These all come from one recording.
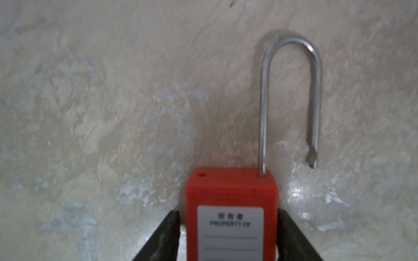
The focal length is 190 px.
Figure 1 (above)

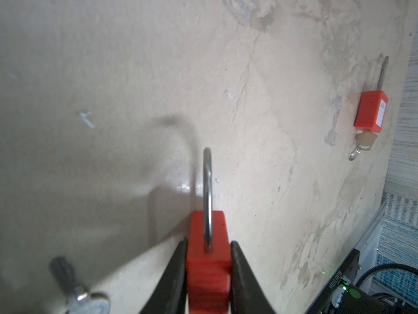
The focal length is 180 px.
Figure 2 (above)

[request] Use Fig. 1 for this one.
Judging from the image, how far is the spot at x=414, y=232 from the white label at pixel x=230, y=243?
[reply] 98 mm.
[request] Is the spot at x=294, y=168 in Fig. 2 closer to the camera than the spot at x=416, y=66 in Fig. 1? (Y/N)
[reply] N.
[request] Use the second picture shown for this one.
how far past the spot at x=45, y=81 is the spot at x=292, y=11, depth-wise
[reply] 65 mm.
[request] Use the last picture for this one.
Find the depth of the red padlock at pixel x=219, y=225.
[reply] 100 mm.
